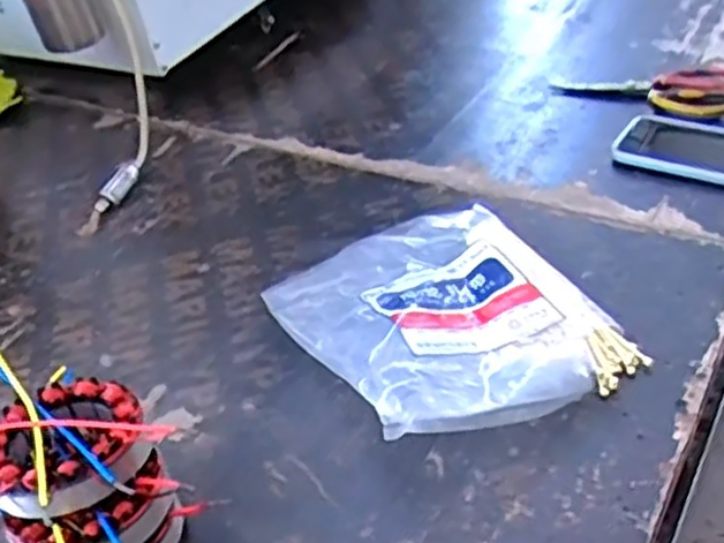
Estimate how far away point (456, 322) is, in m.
0.548
